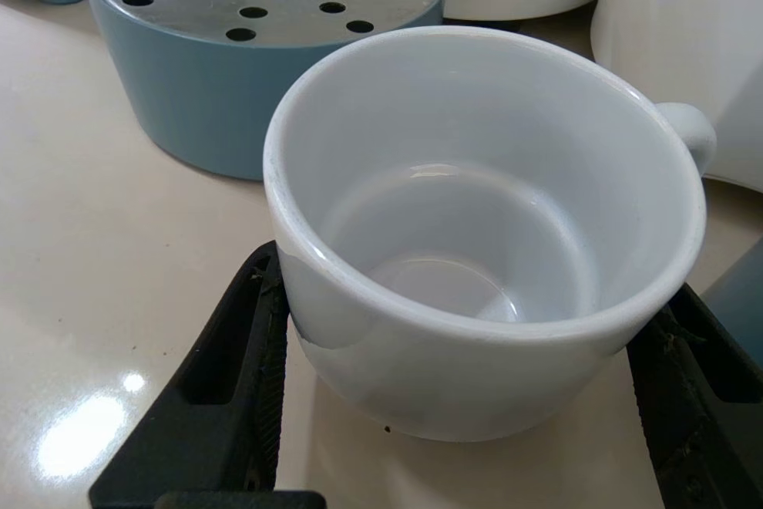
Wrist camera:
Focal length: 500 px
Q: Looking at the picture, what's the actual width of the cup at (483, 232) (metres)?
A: 0.065 m
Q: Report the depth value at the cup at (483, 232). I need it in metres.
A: 0.135 m
